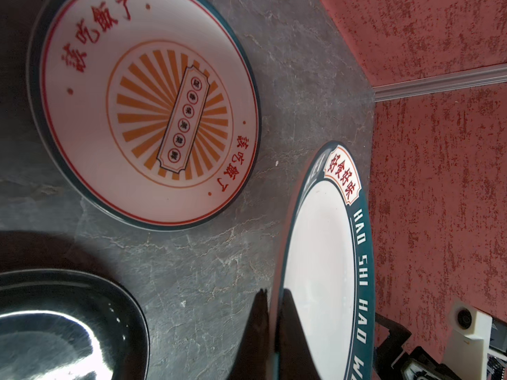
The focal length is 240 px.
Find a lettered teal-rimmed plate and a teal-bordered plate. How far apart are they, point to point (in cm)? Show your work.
Lettered teal-rimmed plate: pixel (326, 260), depth ≈ 17.2 cm
Teal-bordered plate: pixel (141, 85), depth ≈ 17.3 cm
Offset across the image ≈ 18.2 cm
Depth offset = 17.3 − 17.2 = 0.1 cm
Straight-line distance = √(offset across the image² + depth offset²) = √(18.2² + 0.1²) = 18.2 cm
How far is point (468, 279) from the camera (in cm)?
57.7
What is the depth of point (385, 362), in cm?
30.2
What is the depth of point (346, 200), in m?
0.198
